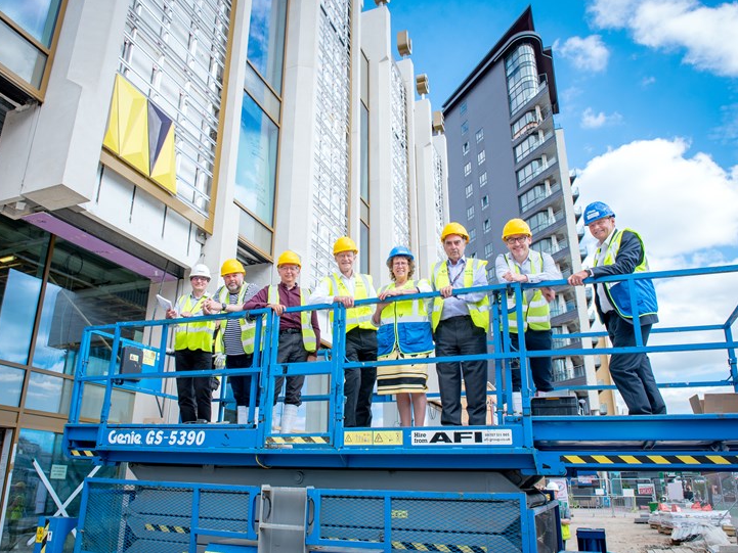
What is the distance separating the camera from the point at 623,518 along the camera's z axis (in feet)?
97.1

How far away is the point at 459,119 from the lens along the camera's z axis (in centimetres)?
7566

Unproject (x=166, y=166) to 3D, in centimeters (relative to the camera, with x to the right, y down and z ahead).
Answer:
(-352, -192, 979)

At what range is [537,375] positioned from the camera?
5642 mm

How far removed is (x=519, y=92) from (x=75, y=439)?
215ft

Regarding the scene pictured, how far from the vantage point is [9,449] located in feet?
29.9

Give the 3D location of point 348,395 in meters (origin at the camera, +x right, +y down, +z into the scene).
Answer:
(-0.22, 1.28, 6.08)

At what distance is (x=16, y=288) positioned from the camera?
9.74 m

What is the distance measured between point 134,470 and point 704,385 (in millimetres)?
6156

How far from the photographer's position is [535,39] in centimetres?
6691

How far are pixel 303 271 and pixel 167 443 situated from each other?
7.86 m

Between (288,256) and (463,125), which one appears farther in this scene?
(463,125)

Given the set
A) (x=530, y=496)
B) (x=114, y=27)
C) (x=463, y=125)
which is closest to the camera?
(x=530, y=496)

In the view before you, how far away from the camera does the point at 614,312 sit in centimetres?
518

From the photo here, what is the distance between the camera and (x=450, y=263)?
19.7 ft

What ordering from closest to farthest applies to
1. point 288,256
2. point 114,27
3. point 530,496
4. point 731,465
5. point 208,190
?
point 731,465
point 530,496
point 288,256
point 114,27
point 208,190

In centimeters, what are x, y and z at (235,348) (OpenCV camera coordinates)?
(-159, 85, 673)

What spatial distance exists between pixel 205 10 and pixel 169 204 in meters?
4.67

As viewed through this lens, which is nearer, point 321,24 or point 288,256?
point 288,256

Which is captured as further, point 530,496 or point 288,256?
point 288,256

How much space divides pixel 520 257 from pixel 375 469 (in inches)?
102

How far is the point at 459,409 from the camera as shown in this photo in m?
5.54

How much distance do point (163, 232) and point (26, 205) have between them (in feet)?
7.42
